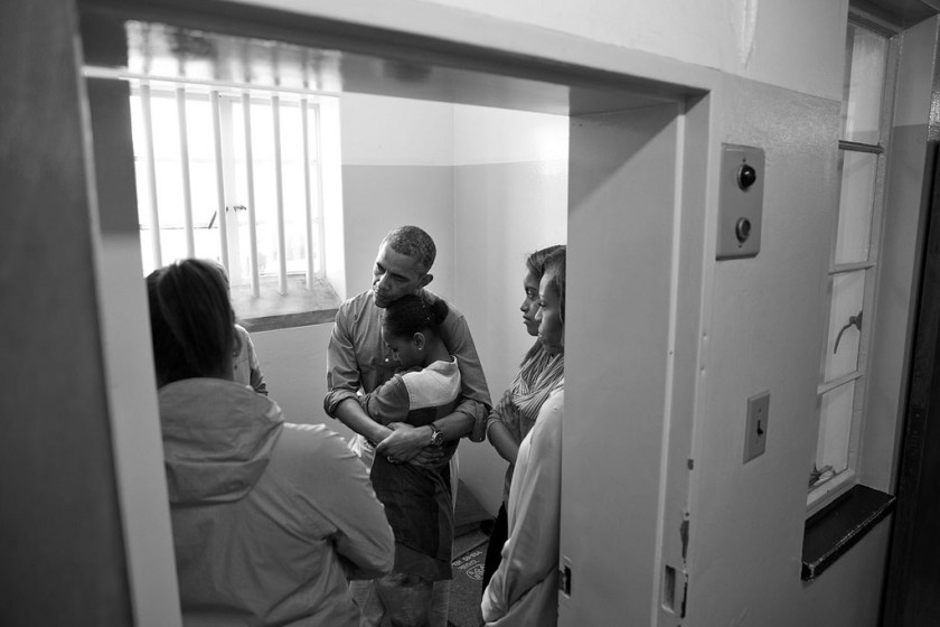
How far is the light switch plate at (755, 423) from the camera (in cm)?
123.0
